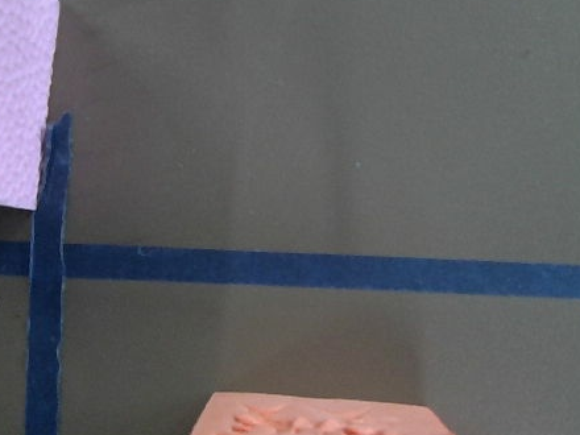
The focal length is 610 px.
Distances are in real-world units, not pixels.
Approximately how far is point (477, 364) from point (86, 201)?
4.78 inches

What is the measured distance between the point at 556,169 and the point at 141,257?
122mm

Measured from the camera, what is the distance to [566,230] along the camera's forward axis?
0.176 meters

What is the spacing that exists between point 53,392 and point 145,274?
1.67 inches

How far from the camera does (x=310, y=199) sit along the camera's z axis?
0.175 metres

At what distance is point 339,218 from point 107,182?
0.219ft

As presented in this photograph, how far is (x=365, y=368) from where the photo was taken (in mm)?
173

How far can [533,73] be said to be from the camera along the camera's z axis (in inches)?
6.98

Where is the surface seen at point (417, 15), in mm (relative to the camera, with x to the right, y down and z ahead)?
(36, -58, 178)

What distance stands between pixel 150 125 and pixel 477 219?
9.7 centimetres

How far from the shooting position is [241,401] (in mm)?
162

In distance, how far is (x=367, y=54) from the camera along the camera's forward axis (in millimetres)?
177

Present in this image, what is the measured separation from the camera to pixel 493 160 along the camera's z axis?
0.579 ft

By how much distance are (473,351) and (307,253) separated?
5.6 cm

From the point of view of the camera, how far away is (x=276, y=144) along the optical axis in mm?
176

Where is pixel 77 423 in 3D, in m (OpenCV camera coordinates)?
(-0.061, 0.059, 0.171)

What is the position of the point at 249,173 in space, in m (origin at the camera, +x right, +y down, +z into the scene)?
(-0.011, -0.012, 0.176)

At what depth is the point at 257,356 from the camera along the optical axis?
17.3 centimetres
